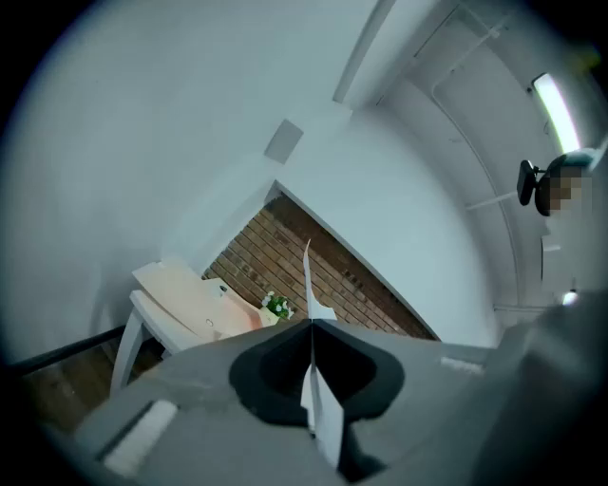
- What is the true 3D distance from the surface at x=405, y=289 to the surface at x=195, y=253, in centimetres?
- That's roughly 128.8 cm.
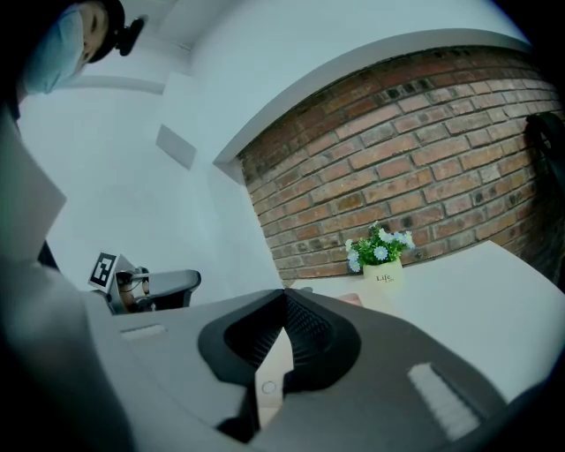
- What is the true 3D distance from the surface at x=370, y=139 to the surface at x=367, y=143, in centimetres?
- That's roughly 1.5 cm.
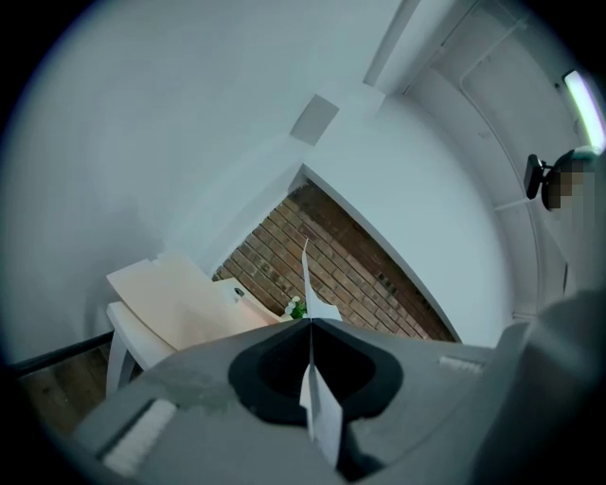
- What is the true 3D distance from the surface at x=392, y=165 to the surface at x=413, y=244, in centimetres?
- That's roughly 46.9 cm.
